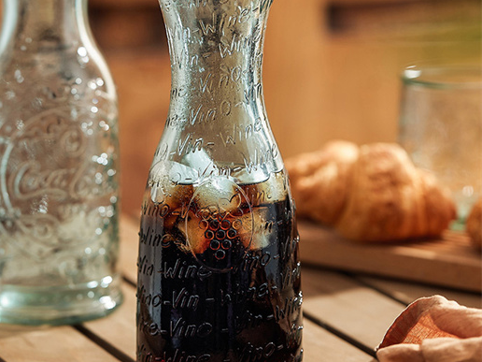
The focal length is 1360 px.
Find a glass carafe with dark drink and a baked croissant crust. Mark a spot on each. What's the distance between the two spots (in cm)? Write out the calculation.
Glass carafe with dark drink: pixel (216, 182), depth ~ 76.5 cm
Baked croissant crust: pixel (368, 192), depth ~ 99.0 cm
Difference across the image ~ 11.4 cm
Depth difference = 99.0 - 76.5 = 22.5 cm
Straight-line distance = sqrt(difference across the image**2 + depth difference**2) = sqrt(11.4**2 + 22.5**2) = 25.2 cm
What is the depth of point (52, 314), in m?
0.902
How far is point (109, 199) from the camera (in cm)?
92.3
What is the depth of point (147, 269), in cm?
78.5
